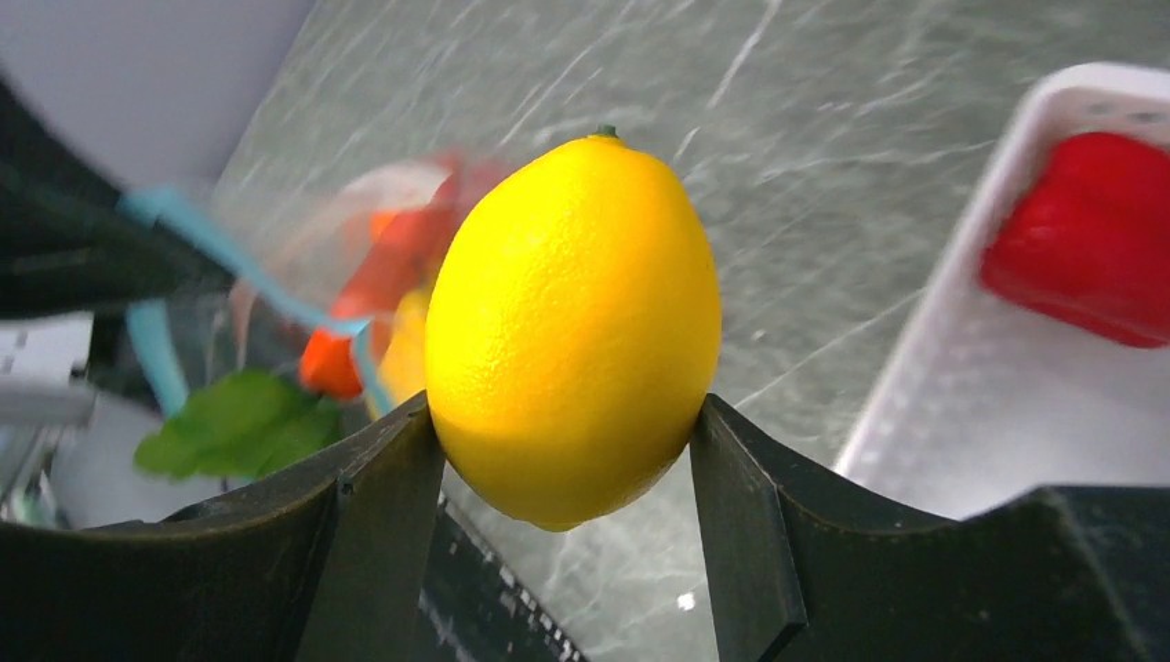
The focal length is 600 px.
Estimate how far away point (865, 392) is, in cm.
32.1
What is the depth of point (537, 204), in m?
0.111
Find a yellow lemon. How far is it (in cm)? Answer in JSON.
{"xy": [573, 331], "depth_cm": 10.8}
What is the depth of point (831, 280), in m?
0.341
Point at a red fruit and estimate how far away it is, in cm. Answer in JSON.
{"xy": [1090, 235], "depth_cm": 23.1}
